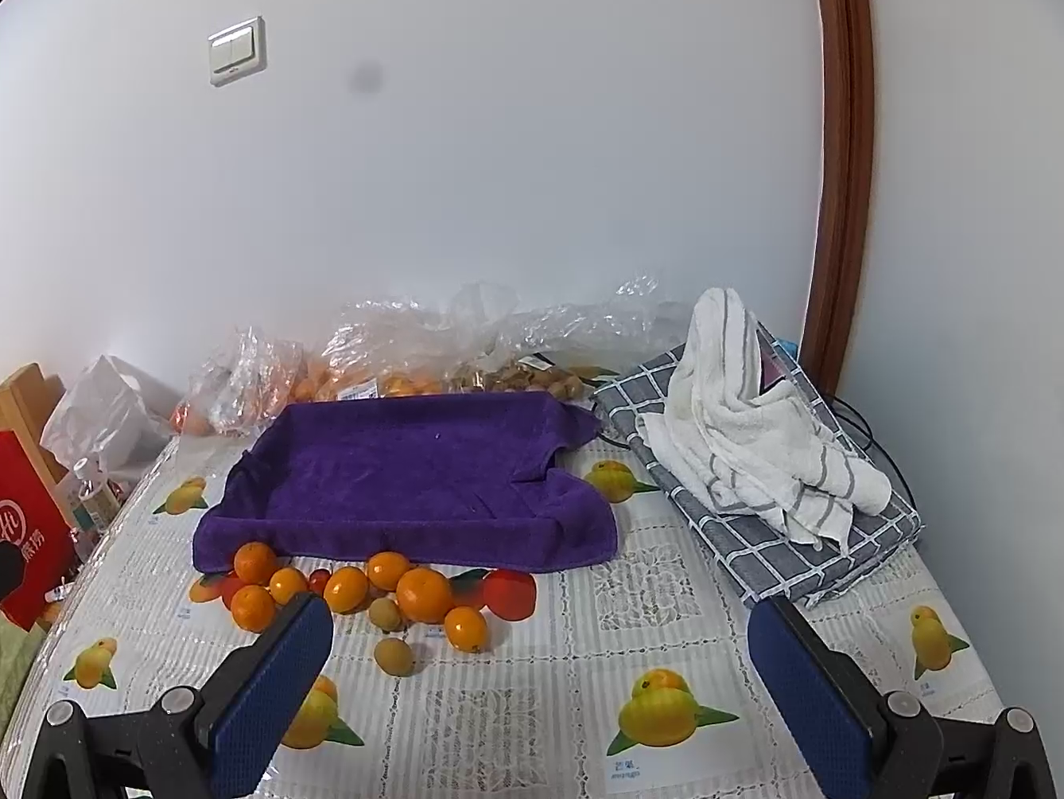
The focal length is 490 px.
I'm about to grab the oval orange fruit at x=421, y=591. How wide is it? (Unit: cm)
4.2
Estimate the distance that separates the yellowish fruit at x=656, y=717 and the white towel at x=749, y=451. (Unit: cm)
22.8
From the camera, how far is the purple towel at x=448, y=480? (Unit: cm)
47.5
dist the purple towel at x=448, y=480 to the oval orange fruit at x=421, y=591? (Unit: cm)
15.7
